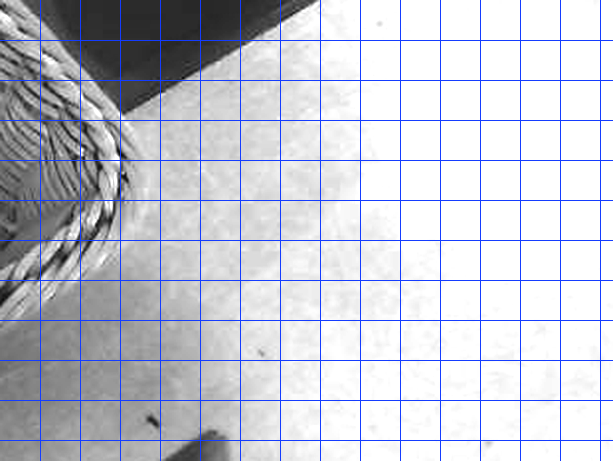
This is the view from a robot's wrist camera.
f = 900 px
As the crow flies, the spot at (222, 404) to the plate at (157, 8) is 161 mm.
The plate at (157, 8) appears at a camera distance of 375 mm.
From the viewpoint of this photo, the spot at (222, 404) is 321 mm away.
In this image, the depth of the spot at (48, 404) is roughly 309 mm.
